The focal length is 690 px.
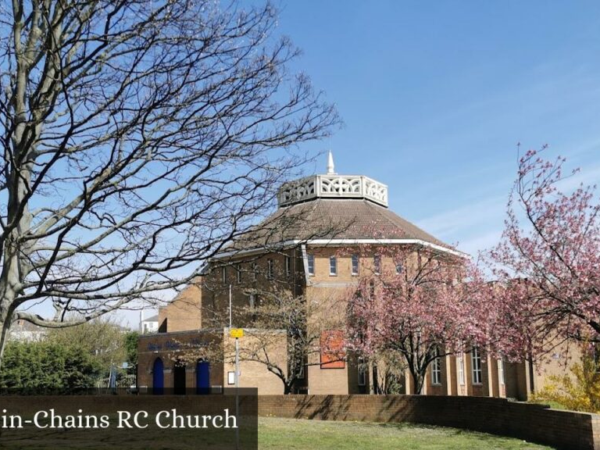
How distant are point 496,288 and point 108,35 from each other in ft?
57.5

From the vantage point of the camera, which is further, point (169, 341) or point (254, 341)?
point (169, 341)

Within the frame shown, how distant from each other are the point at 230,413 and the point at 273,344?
29.1 feet

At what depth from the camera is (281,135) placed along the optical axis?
12.3 meters

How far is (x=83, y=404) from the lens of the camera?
99.4 ft

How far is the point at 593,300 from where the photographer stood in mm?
17611

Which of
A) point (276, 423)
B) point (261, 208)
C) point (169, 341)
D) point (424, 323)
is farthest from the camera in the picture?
point (169, 341)

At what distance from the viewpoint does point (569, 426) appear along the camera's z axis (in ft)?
54.5

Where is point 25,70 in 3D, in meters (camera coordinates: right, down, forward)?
(-4.51, -2.54, 11.28)

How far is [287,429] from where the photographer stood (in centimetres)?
2037

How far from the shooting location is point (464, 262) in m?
30.5

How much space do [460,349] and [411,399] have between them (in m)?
4.32

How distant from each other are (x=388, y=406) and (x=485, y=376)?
790 inches

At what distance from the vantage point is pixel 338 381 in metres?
40.9

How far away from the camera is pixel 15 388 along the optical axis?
39.7 metres

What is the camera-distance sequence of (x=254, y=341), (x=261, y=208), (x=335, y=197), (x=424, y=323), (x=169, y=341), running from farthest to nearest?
(x=335, y=197) > (x=169, y=341) > (x=254, y=341) > (x=424, y=323) > (x=261, y=208)

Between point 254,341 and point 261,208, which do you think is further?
point 254,341

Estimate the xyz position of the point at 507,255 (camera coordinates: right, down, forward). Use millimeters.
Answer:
(6265, 933, 21100)

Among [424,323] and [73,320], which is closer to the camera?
[73,320]

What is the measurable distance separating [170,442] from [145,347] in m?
28.3

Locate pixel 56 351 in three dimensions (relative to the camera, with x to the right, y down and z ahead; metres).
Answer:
(-15.05, 7.85, 42.48)

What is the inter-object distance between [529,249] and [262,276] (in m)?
9.03

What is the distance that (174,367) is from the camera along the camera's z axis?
40828 millimetres
